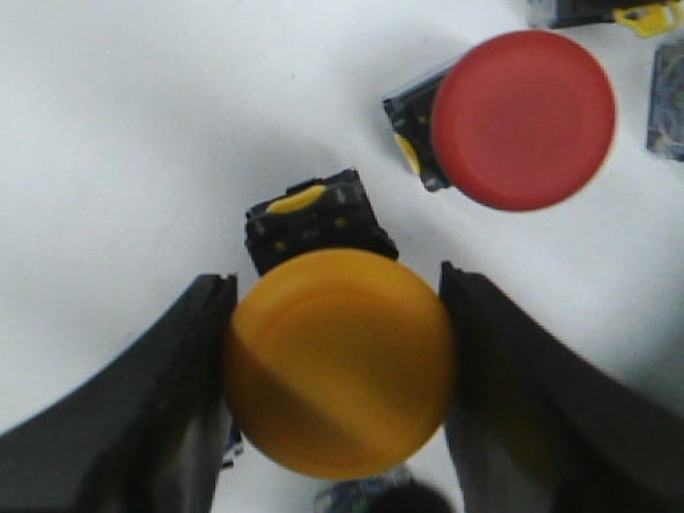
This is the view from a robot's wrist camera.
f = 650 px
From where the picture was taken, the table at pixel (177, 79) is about 20.2 cm away.
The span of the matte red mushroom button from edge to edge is 3.7 cm.
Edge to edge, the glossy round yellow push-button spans 3.8 cm.
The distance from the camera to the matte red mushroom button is 13.3 cm.
